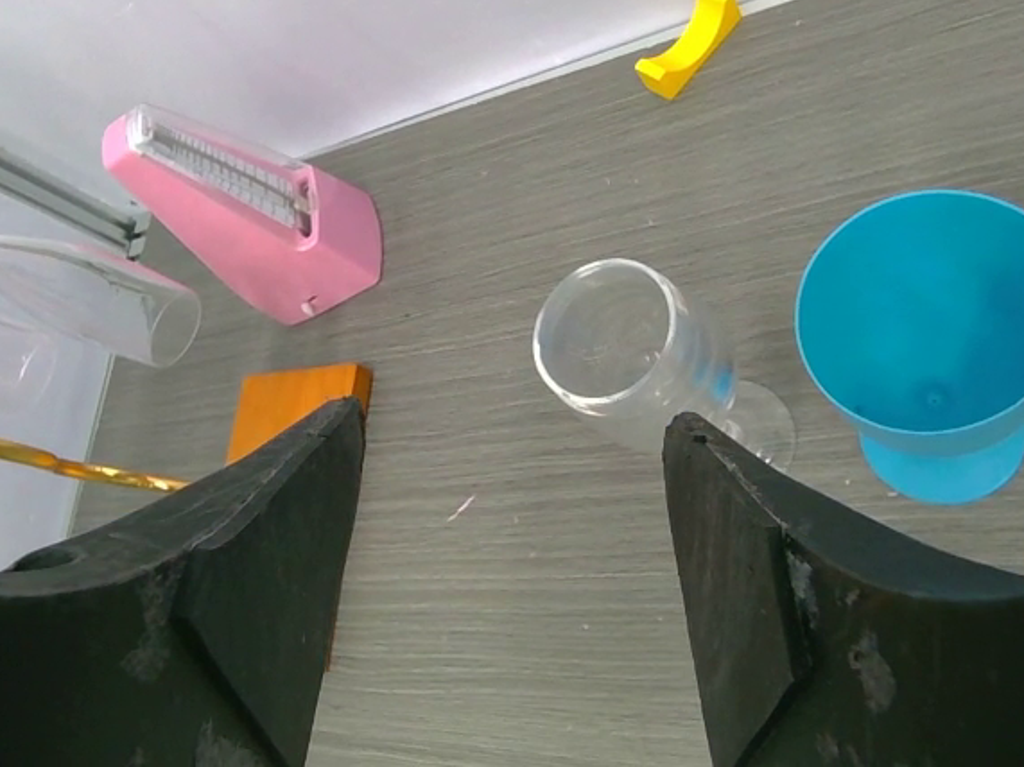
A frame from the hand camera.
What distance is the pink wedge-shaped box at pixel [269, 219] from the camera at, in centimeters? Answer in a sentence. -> The distance between the lens and the pink wedge-shaped box at pixel [269, 219] is 55.5 cm.
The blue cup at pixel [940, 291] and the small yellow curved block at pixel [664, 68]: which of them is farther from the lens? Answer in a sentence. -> Of the blue cup at pixel [940, 291] and the small yellow curved block at pixel [664, 68], the more distant from the viewpoint is the small yellow curved block.
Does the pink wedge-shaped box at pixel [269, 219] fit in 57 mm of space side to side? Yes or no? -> No
